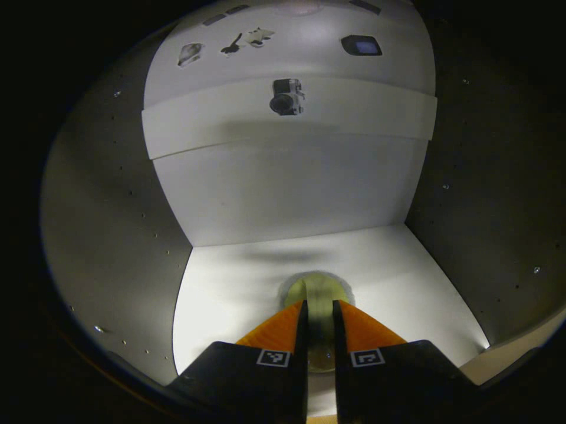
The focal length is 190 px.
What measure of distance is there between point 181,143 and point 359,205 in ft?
0.802

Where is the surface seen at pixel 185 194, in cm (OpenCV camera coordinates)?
(-13.1, -2.6, 22.6)

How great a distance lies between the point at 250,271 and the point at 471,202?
29.7cm

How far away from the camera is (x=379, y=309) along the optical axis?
17.3cm

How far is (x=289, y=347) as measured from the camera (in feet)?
0.235

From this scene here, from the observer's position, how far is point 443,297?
157mm

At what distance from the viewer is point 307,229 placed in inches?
10.77

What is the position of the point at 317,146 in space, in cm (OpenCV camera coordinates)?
(3.5, -8.0, 19.0)

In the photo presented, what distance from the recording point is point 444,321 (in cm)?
12.8

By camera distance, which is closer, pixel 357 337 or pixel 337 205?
pixel 357 337

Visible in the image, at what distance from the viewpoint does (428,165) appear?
198mm

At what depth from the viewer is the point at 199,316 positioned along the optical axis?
0.186 metres

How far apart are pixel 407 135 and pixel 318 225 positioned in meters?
0.184

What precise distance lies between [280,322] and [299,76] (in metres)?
0.233

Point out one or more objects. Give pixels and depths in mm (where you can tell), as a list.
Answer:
- white back wall [291, 194]: 231 mm
- white shelf band [356, 112]

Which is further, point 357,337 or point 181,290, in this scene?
point 181,290

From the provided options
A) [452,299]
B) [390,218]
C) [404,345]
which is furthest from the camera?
[390,218]

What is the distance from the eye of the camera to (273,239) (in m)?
0.285
